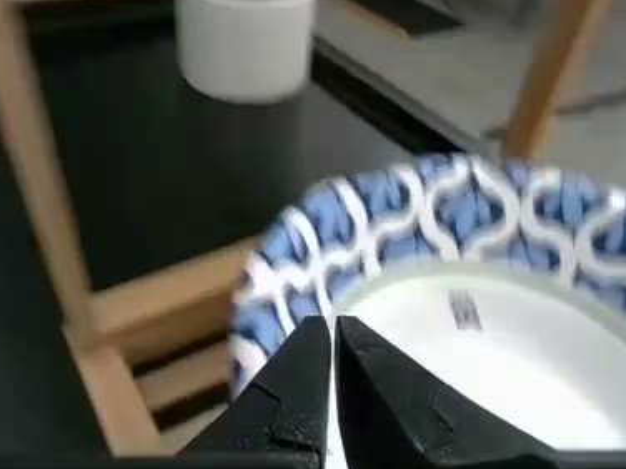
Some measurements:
Distance (pixel (248, 0), pixel (117, 230)) (mm): 203
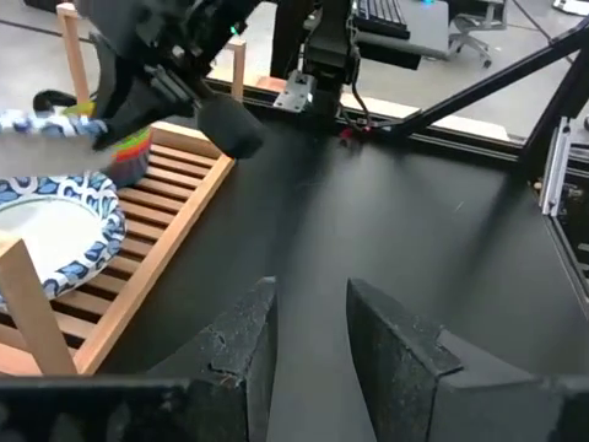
Distance (pixel (152, 238), pixel (374, 150)) (mm): 395
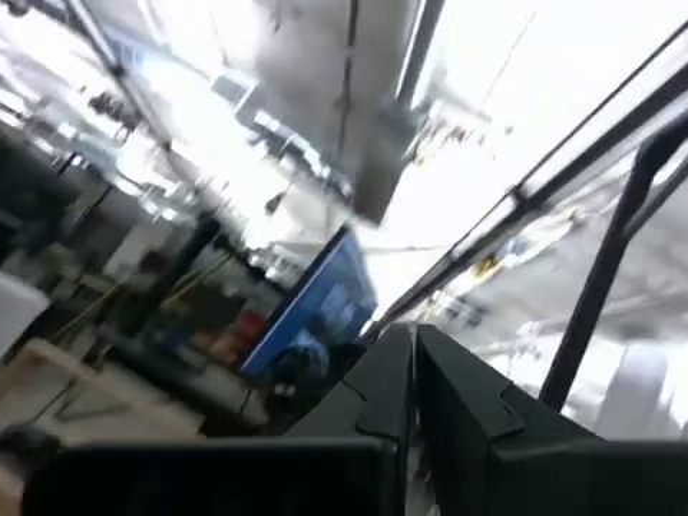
Distance (pixel (427, 218), pixel (48, 112)) (mm): 3567
